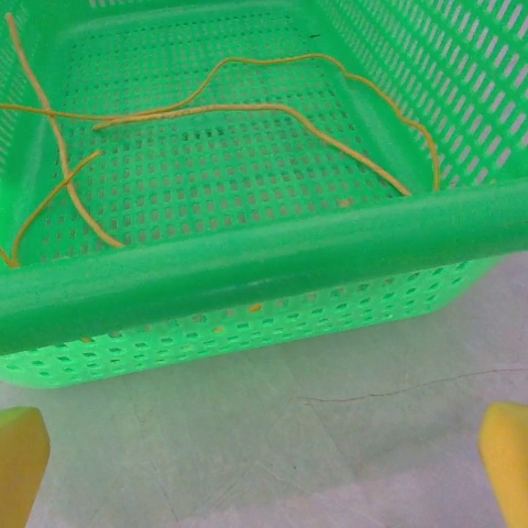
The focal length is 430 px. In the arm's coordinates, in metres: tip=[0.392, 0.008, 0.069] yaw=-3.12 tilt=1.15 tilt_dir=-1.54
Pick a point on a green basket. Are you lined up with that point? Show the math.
Green basket: pixel (250, 253)
Spot straight below the gripper: (268, 491)
Error right in the picture ≈ -0.001 m
Error up in the picture ≈ 0.015 m
Picture right, in the arm's axes = (cos(yaw), sin(yaw)) = (cos(-3.12), sin(-3.12)) = (-1.000, -0.022)
Picture up, in the arm's axes = (-sin(yaw), cos(yaw)) = (0.022, -1.000)
Move = error right × picture right + error up × picture up = -0.001 × (-1.000, -0.022) + 0.015 × (0.022, -1.000) = (0.001, -0.015) m
New position = tip + move = (0.392, 0.008) + (0.001, -0.015) = (0.393, -0.007) m
Distance to move = √(0.001² + (-0.015)²) = 0.015 m
Lined up (within 0.02 m)? 0.015 < 0.02, so yes
